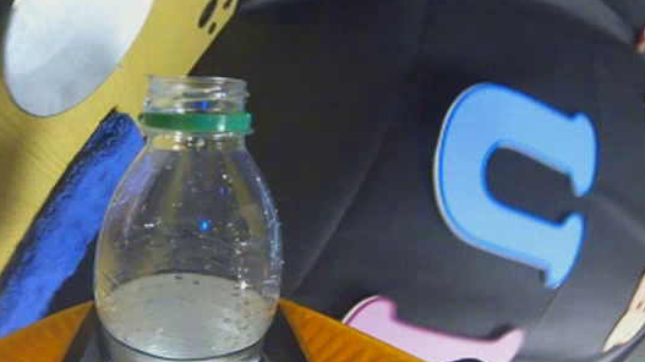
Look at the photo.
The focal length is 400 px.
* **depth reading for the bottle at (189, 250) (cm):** 10.3
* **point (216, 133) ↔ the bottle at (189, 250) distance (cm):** 3.7
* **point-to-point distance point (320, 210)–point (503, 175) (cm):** 29.1
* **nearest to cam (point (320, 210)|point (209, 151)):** point (209, 151)
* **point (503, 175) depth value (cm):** 56.9
